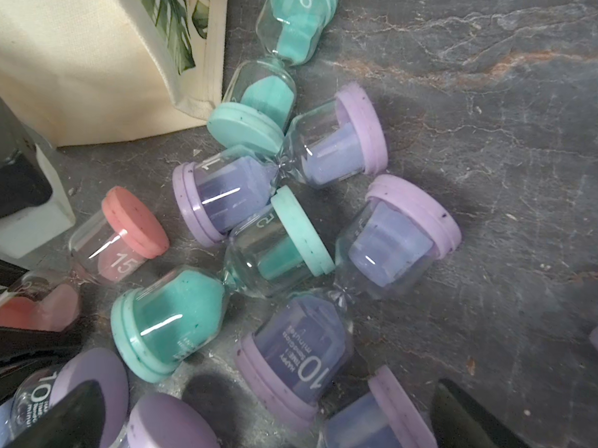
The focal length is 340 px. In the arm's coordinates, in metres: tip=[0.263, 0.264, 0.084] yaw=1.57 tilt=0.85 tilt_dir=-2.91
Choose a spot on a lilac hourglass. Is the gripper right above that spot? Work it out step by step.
Lilac hourglass: at (295, 347)
Spot straight below the gripper: (293, 394)
Gap right in the image ≈ 0.001 m
Gap up in the image ≈ 0.015 m
Image right, in the arm's axes = (cos(yaw), sin(yaw)) = (cos(1.57), sin(1.57)) = (0.001, 1.000)
Image up, in the arm's axes = (-sin(yaw), cos(yaw)) = (-1.000, 0.001)
Move = gap right · image right + gap up · image up = 0.001 · (0.001, 1.000) + 0.015 · (-1.000, 0.001) = (-0.015, 0.001) m
New position = tip + move = (0.263, 0.264) + (-0.015, 0.001) = (0.248, 0.265) m
Distance to move = √((-0.015)² + 0.001²) = 0.015 m
Lined up (within 0.02 m)? 0.015 < 0.02, so yes
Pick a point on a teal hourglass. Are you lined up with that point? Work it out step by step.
Teal hourglass: at (170, 320)
Spot straight below the gripper: (293, 394)
Gap right in the image ≈ -0.056 m
Gap up in the image ≈ 0.025 m
Image right, in the arm's axes = (cos(yaw), sin(yaw)) = (cos(1.57), sin(1.57)) = (0.001, 1.000)
Image up, in the arm's axes = (-sin(yaw), cos(yaw)) = (-1.000, 0.001)
Move = gap right · image right + gap up · image up = -0.056 · (0.001, 1.000) + 0.025 · (-1.000, 0.001) = (-0.025, -0.056) m
New position = tip + move = (0.263, 0.264) + (-0.025, -0.056) = (0.238, 0.208) m
Distance to move = √((-0.025)² + (-0.056)²) = 0.061 m
Lined up (within 0.02 m)? 0.061 ≥ 0.02, so no
